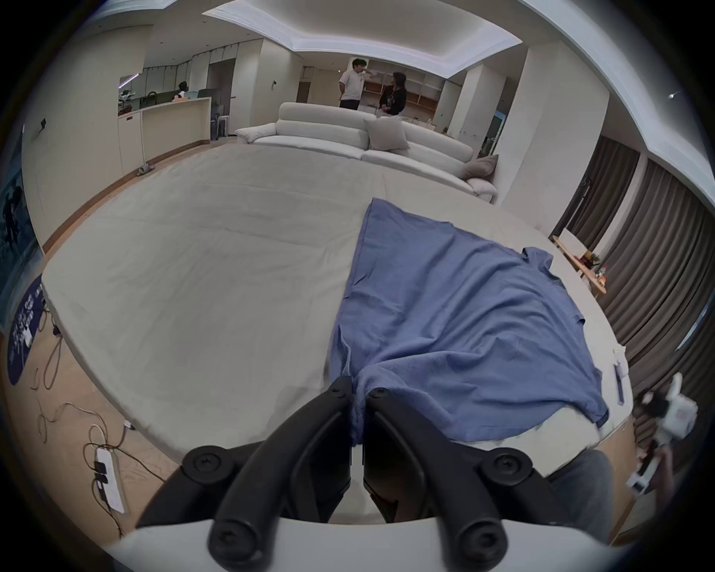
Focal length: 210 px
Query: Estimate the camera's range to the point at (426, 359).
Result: 0.221 m
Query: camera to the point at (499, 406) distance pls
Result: 0.202 m
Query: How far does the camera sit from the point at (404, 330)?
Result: 0.256 m
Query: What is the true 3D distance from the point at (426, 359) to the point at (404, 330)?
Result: 0.048 m
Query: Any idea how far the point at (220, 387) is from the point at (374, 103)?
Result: 6.158 m
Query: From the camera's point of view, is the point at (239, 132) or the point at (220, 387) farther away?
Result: the point at (239, 132)
